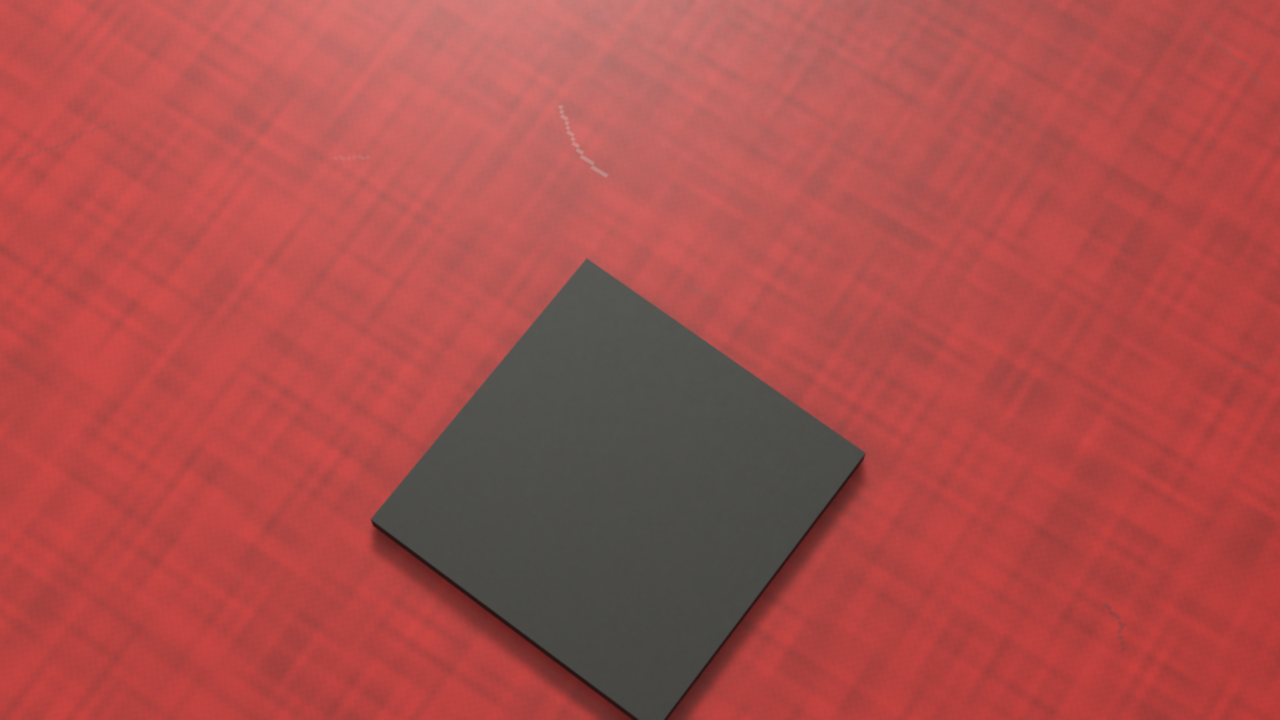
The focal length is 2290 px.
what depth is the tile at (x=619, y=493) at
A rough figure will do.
37 centimeters
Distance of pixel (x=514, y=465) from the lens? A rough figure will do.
37 centimeters
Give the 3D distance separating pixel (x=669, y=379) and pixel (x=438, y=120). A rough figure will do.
6 centimeters
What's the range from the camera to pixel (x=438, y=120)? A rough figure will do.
40 centimeters
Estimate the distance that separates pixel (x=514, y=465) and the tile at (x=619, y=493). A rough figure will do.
2 centimeters
